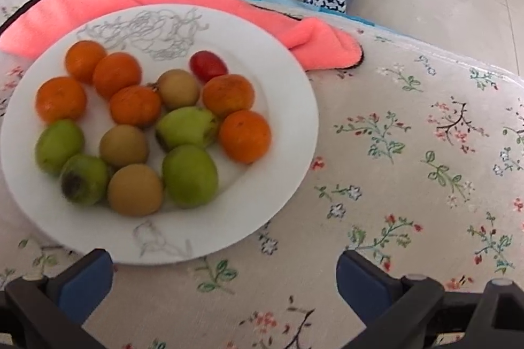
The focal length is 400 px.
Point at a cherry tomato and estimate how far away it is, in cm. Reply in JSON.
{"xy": [207, 66], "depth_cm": 25.5}
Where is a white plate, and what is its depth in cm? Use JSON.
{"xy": [162, 35], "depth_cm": 28.9}
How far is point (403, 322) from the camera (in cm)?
6.9
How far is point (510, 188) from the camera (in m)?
0.242
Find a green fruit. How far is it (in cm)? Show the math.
Location: (189, 170)
Edges: (181, 146), (199, 205)
Size in pixels = √((199 − 181)² + (205 − 146)²) = 62 px
Real size ≈ 3.3 cm
Depth = focal length × real size / size in pixels = 400 × 3.3 / 62 = 21.3 cm
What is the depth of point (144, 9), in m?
0.295
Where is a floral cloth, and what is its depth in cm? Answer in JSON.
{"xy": [430, 175], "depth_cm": 24.7}
